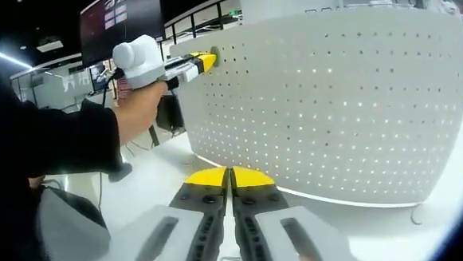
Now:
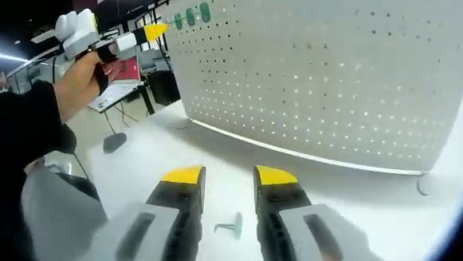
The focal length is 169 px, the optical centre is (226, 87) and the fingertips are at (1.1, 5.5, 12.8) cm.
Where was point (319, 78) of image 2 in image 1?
[323, 116]
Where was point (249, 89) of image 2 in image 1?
[255, 125]
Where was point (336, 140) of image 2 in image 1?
[338, 173]
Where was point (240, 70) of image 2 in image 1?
[246, 106]
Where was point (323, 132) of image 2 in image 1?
[325, 165]
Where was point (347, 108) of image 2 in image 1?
[349, 143]
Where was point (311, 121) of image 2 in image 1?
[314, 156]
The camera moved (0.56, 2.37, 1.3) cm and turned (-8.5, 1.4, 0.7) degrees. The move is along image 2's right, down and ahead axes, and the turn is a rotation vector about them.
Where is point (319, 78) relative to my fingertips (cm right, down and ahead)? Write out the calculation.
Same point in image 1: (323, 116)
Lens distortion: too large to triangulate
Depth: about 23.8 cm
Right of the camera: about 14.8 cm
Down from the camera: about -1.4 cm
Offset = (right, down, depth) - fingertips = (14.8, -1.4, 23.8) - (1.1, 5.5, 12.8) = (13.7, -6.9, 11.0) cm
Between the fingers? no
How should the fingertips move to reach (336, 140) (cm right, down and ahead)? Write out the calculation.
Same point in image 1: (338, 173)
Lens distortion: too large to triangulate
Depth: about 25.0 cm
Right of the camera: about 20.2 cm
Down from the camera: about 9.8 cm
Offset = (right, down, depth) - fingertips = (20.2, 9.8, 25.0) - (1.1, 5.5, 12.8) = (19.1, 4.3, 12.2) cm
Between the fingers? no
